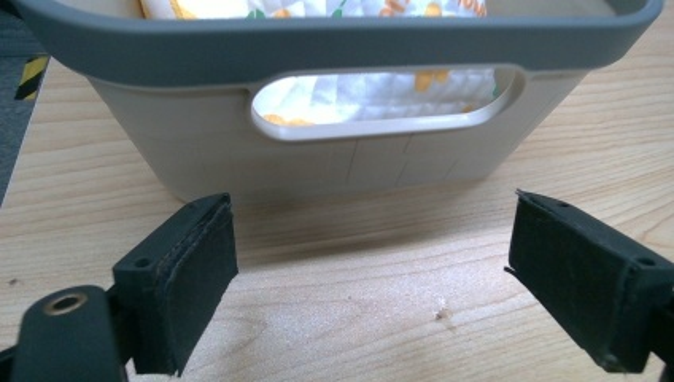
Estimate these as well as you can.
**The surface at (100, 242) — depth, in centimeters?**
13.9 cm

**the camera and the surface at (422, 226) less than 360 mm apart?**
yep

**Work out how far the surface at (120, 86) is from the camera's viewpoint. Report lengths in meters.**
0.084 m

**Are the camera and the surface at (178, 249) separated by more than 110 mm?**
nope

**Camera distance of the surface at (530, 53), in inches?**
3.9 in

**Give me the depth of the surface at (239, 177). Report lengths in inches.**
5.2 in

